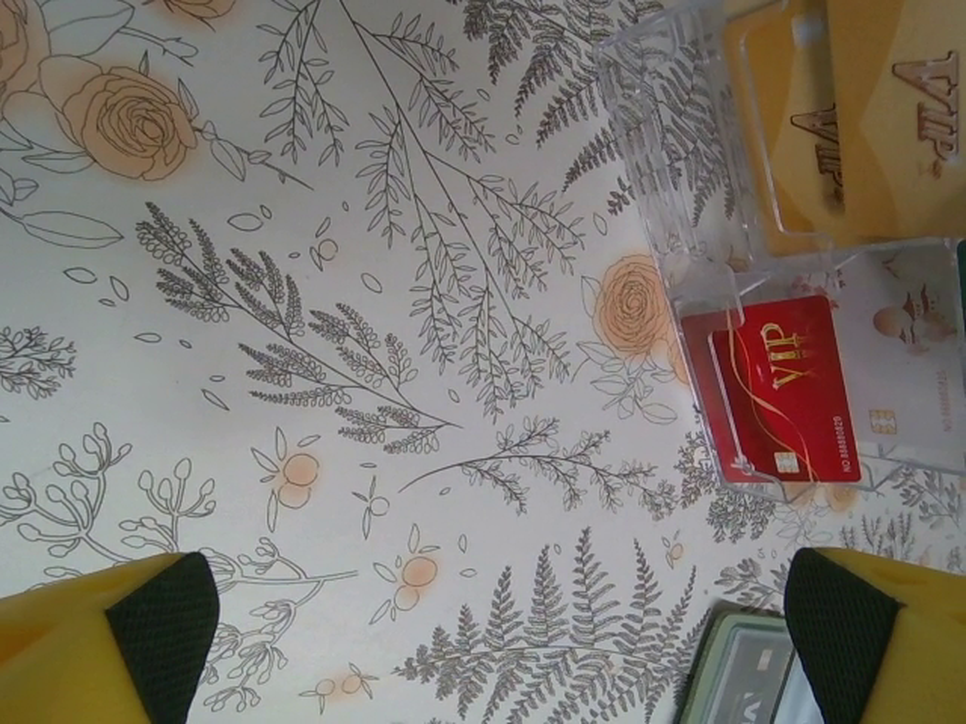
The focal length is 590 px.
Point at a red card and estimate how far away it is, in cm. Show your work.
Position in the image: (776, 365)
Opposite edges: (707, 411), (844, 385)
Size in pixels = √((844 − 707)² + (411 − 385)²) = 139 px
Real size ≈ 5.3 cm
Depth = focal length × real size ÷ size in pixels = 590 × 5.3 ÷ 139 = 22.5 cm
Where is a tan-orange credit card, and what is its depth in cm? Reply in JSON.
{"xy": [776, 46], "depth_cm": 18.9}
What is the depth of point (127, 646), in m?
0.074
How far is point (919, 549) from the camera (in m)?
0.374
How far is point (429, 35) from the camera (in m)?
0.179
